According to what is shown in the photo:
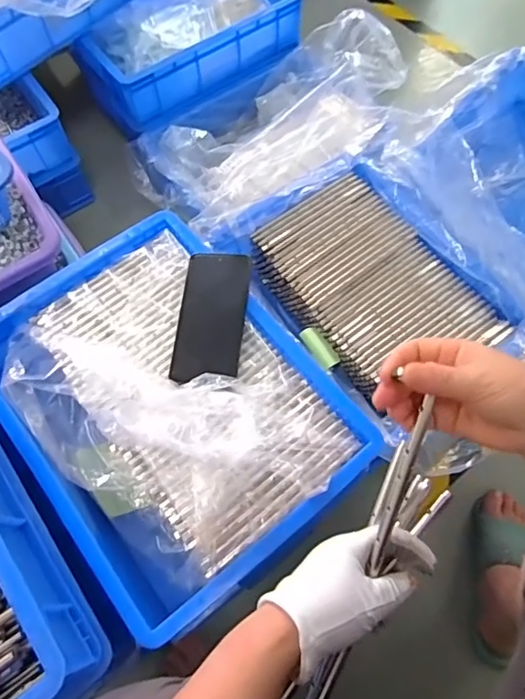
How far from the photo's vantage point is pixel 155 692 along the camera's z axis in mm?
405

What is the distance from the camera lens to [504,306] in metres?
0.708

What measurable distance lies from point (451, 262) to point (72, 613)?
2.127 feet

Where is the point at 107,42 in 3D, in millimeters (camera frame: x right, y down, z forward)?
(-317, -628, 1068)

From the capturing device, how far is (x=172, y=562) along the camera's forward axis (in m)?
0.506

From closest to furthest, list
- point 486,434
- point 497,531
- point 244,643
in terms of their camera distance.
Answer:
point 244,643
point 486,434
point 497,531

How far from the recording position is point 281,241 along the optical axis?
2.578 feet

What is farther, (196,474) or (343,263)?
(343,263)

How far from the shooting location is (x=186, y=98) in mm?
1014

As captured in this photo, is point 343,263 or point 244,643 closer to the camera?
point 244,643

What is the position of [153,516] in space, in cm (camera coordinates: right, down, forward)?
(-11.0, 16.9, 51.7)

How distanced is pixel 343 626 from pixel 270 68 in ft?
3.487

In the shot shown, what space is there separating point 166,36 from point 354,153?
1.680 feet

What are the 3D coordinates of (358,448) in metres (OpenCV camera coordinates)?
(0.101, 0.105, 0.541)

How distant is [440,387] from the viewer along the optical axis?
0.335 metres

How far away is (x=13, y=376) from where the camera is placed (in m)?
0.528

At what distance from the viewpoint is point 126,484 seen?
1.767ft

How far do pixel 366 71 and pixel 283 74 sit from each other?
0.297m

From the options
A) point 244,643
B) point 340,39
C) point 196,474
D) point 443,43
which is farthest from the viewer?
point 443,43

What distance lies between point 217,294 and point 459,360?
311mm

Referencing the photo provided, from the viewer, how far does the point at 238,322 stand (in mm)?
583

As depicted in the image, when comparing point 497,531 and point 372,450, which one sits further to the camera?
point 497,531

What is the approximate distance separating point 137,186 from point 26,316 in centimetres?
48.7
